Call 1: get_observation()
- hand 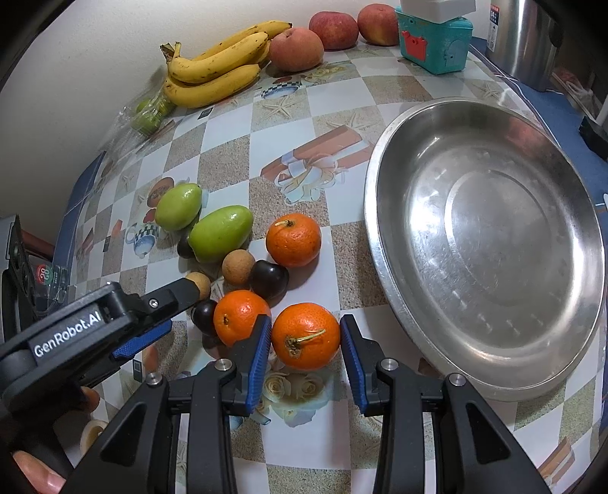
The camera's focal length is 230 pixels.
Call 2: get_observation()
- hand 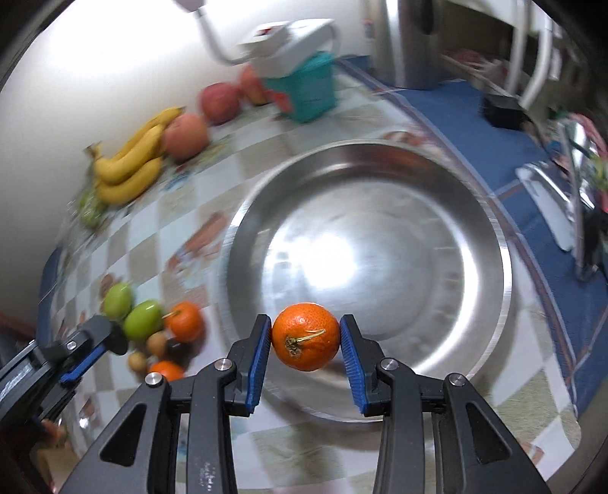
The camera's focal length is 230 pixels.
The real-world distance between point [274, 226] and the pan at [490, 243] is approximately 7.5 inches.
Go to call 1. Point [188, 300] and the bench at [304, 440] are 5.1 inches apart.
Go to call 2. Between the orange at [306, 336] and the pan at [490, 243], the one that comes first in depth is the orange.
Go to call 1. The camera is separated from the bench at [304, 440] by 5.2 inches.
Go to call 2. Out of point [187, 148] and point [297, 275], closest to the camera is point [297, 275].
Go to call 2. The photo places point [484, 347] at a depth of 4.6 inches.
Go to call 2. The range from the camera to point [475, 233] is 6.2 inches.
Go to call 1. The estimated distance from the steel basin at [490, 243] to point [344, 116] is 6.8 inches.
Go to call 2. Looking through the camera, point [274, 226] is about 8.4 inches away.
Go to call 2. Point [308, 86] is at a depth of 8.7 inches.
